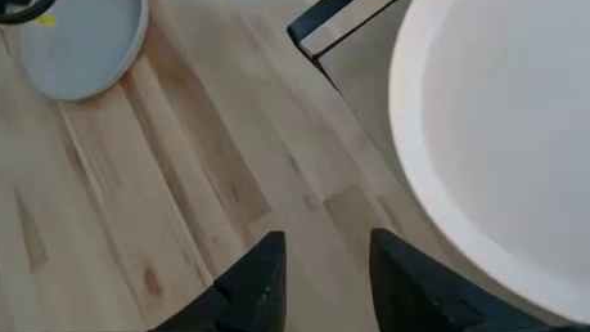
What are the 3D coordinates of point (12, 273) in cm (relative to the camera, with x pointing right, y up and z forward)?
(-34.5, -13.1, 49.6)

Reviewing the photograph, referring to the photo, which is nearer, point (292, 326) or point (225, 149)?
point (292, 326)

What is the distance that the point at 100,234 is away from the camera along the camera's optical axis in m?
0.456

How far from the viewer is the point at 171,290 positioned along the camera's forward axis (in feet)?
1.367

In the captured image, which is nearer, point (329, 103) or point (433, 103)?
point (433, 103)

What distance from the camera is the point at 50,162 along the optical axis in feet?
1.628

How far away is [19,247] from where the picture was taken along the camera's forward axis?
49.6cm

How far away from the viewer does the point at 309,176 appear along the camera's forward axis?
38.3 centimetres

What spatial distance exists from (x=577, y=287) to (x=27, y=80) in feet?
1.978

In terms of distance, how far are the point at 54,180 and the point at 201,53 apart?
237 millimetres

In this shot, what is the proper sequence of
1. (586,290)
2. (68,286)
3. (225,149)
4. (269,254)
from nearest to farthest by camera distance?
1. (269,254)
2. (586,290)
3. (225,149)
4. (68,286)

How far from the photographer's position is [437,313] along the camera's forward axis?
6.6cm

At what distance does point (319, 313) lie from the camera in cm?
36.4

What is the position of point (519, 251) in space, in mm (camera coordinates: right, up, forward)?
(95, -36, 176)

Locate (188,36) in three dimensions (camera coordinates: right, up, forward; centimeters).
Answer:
(-11.5, 13.8, 44.9)

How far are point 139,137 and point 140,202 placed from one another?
0.236 ft

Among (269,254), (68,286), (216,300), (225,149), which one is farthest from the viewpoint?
(68,286)

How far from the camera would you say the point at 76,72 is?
49.6 centimetres

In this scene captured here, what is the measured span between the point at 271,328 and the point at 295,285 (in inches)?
12.30

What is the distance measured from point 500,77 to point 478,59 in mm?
13

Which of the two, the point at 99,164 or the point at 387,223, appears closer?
the point at 387,223

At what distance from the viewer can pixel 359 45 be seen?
0.745 feet
